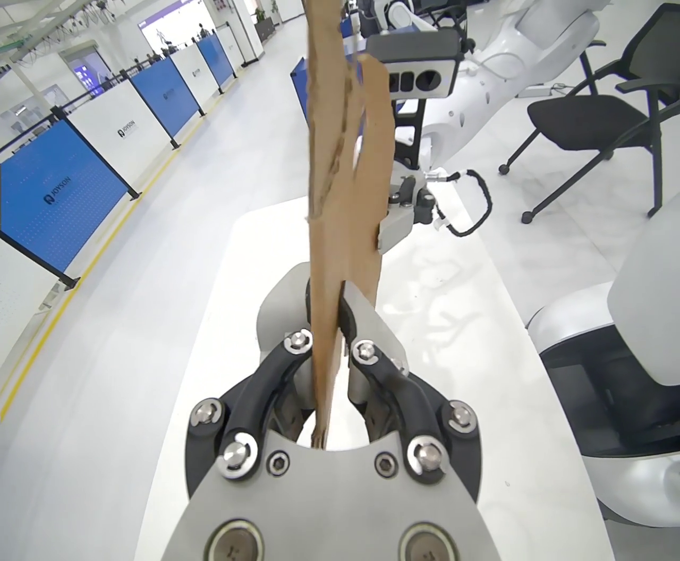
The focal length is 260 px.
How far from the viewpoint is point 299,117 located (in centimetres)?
311.4

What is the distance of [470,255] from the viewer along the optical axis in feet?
1.51

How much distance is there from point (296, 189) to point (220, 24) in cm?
664.1

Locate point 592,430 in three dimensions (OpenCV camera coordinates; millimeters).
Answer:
(649, 355, 571)

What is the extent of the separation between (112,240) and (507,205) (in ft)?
11.24

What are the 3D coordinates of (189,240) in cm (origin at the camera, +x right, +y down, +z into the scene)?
(-118.8, -39.3, 210.4)

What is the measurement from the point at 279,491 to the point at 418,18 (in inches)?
99.51

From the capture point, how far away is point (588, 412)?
59.8 centimetres

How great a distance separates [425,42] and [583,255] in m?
1.40

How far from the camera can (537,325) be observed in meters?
0.72

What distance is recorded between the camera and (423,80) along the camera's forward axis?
0.18m

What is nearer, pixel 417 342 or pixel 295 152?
pixel 417 342

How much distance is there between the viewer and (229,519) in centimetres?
5.1

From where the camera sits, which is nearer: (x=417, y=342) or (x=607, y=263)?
(x=417, y=342)

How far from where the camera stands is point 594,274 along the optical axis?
1014 millimetres

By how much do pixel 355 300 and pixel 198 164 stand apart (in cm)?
375.9

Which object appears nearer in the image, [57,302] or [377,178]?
[377,178]

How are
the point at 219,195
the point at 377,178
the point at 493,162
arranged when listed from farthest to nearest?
the point at 219,195 → the point at 493,162 → the point at 377,178

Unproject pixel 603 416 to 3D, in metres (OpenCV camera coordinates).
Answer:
(0.693, 0.329, 0.583)

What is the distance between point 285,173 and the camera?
234.8cm

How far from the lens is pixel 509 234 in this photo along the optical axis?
49.17 inches

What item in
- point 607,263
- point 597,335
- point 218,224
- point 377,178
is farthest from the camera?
point 218,224

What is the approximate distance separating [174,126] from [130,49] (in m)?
3.09
